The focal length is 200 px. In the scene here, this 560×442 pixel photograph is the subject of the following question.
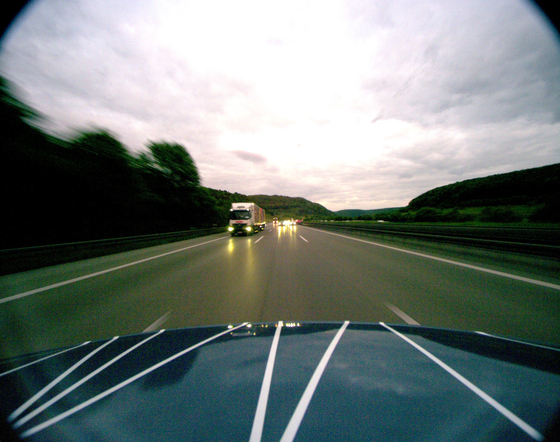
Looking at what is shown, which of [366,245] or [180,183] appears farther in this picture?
[180,183]

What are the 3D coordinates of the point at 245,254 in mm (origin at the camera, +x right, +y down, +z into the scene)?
(-1833, 1597, 10189)

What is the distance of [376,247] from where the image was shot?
11895 millimetres

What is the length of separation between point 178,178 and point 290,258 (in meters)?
22.6

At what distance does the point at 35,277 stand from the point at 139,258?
3.26 m

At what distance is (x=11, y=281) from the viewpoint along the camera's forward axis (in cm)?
605

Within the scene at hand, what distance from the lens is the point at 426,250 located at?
32.8 feet

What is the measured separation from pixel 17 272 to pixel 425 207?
311ft

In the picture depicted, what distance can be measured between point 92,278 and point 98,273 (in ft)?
2.41

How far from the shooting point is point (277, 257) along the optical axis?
904 centimetres

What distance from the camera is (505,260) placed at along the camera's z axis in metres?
7.56

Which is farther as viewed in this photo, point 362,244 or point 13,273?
point 362,244

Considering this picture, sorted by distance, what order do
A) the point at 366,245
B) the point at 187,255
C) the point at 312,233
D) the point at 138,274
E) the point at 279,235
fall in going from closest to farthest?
the point at 138,274 < the point at 187,255 < the point at 366,245 < the point at 279,235 < the point at 312,233

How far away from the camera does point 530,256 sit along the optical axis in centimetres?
565

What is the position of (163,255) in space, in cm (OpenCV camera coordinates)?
(-609, 168, 1020)

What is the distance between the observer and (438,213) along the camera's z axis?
240ft

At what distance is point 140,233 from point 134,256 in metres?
9.44

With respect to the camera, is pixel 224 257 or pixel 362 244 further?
pixel 362 244

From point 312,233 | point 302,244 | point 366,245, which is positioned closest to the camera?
point 366,245

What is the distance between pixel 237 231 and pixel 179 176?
41.3 feet

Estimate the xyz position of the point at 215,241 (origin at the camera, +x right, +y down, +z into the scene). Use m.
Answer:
(-5.76, 1.58, 17.35)

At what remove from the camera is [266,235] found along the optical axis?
861 inches

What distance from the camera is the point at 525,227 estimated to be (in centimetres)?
2376
